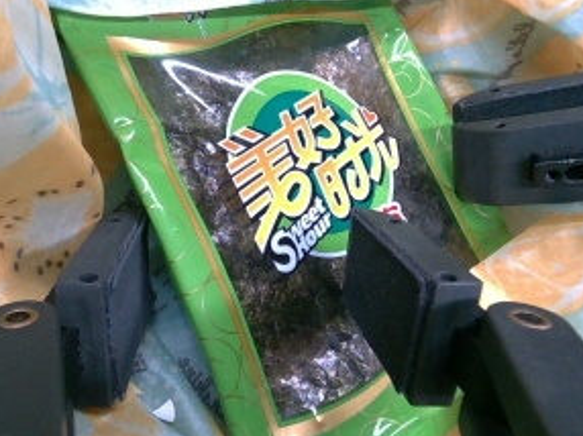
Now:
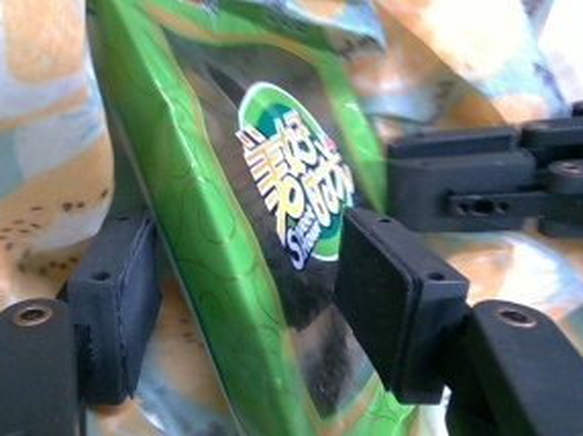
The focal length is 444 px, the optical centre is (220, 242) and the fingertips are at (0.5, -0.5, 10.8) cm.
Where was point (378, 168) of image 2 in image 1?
[443, 132]
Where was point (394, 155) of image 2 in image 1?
[461, 117]
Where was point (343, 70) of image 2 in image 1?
[400, 23]
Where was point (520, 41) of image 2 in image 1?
out of view
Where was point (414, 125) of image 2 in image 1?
[487, 78]
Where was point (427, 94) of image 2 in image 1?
[499, 42]
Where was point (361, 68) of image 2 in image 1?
[418, 21]
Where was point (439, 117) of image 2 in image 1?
[516, 66]
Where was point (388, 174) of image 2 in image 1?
[455, 139]
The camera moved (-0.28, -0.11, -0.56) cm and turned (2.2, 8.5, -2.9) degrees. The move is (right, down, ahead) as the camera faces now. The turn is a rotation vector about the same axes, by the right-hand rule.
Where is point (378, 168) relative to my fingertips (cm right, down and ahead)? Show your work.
In image 1: (443, 132)
Lens distortion: small
With the camera's turn undone = (443, 132) rotated by (-2.2, -8.5, 2.9) degrees = (369, 165)
Parallax in x = 369 - 378 = -9 px, too small to triangulate
Depth ≈ 14.5 cm
Right of the camera = (x - centre x) · depth / focal length = (378 - 220) · 14.5 / 444 = 5.2 cm
Down from the camera = (y - centre y) · depth / focal length = (168 - 242) · 14.5 / 444 = -2.4 cm
From the fingertips = (right, down, depth) - fingertips = (5.2, -2.4, 14.5) - (0.5, -0.5, 10.8) = (4.7, -1.9, 3.7) cm
Between the fingers? no
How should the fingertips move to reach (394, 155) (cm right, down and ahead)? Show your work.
In image 1: (461, 117)
Lens distortion: small
With the camera's turn undone = (461, 117) rotated by (-2.2, -8.5, 2.9) degrees = (385, 153)
Parallax in x = 385 - 394 = -9 px, too small to triangulate
Depth ≈ 14.6 cm
Right of the camera = (x - centre x) · depth / focal length = (394 - 220) · 14.6 / 444 = 5.7 cm
Down from the camera = (y - centre y) · depth / focal length = (155 - 242) · 14.6 / 444 = -2.9 cm
From the fingertips = (right, down, depth) - fingertips = (5.7, -2.9, 14.6) - (0.5, -0.5, 10.8) = (5.2, -2.4, 3.8) cm
Between the fingers? no
